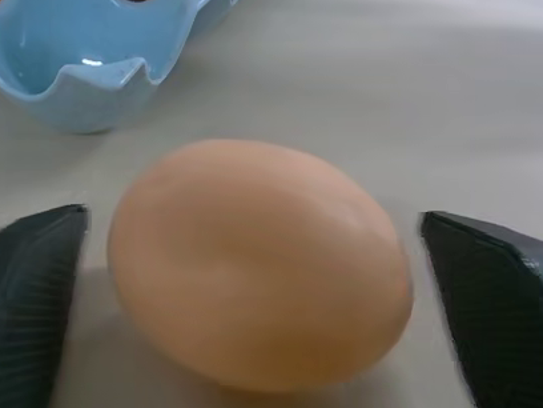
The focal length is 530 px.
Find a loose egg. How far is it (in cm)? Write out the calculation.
Position in the image: (260, 262)
Opposite edges: (122, 197), (400, 336)
Apparent size = √((400 − 122)² + (336 − 197)²) = 311 px
Physical size ≈ 5.1 cm
Depth = focal length × physical size / apparent size = 530 × 5.1 / 311 = 8.7 cm
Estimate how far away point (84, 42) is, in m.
0.150
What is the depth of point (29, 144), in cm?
13.8
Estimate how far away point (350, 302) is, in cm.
7.9
